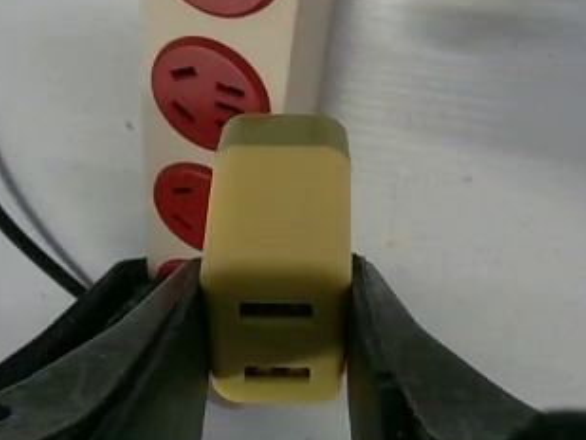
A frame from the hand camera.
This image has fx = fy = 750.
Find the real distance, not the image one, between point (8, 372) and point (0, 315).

It comes to 170 mm.

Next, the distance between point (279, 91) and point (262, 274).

Best guess: 80 mm.

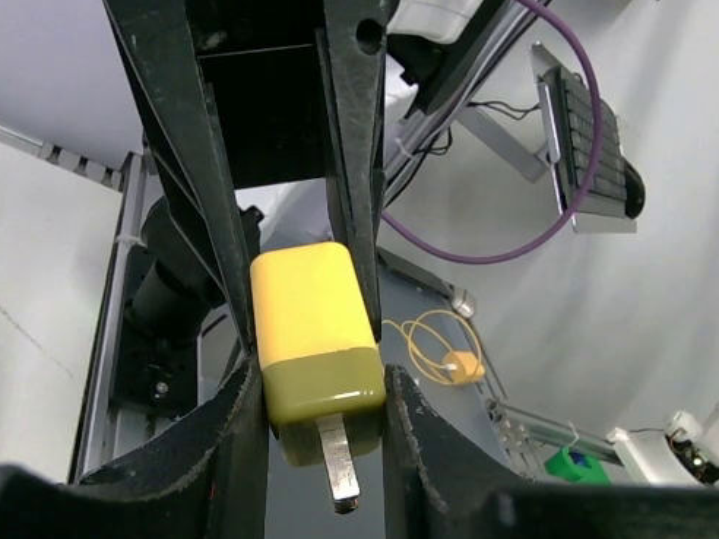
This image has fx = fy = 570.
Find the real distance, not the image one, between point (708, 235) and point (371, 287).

It comes to 1109 mm.

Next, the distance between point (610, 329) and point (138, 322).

Best guess: 981 mm.

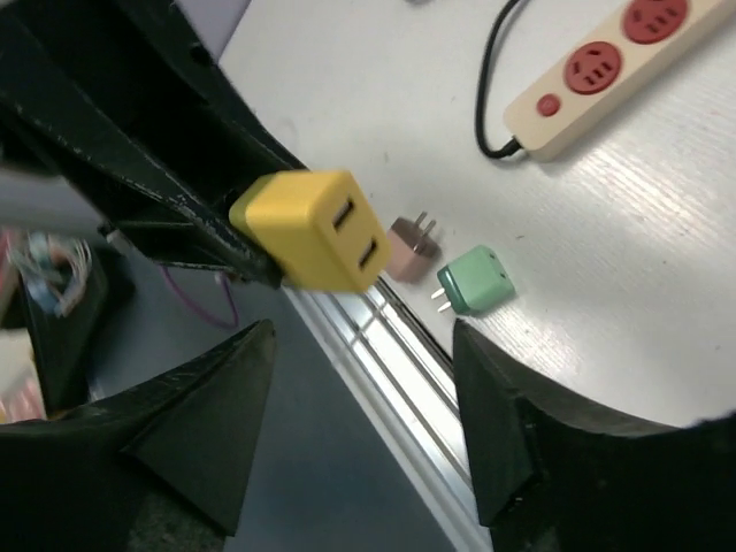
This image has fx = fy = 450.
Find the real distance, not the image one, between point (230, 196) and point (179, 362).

It comes to 517 mm.

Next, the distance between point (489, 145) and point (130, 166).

Best guess: 298 mm.

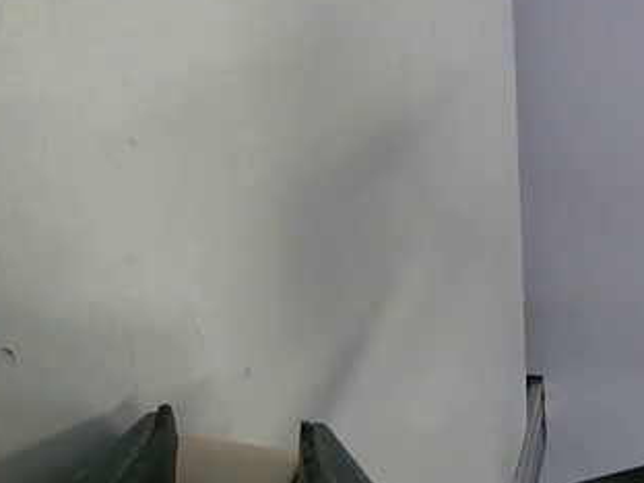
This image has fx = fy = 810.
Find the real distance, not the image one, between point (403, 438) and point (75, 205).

It comes to 220 mm.

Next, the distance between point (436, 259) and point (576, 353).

Best guess: 429 mm.

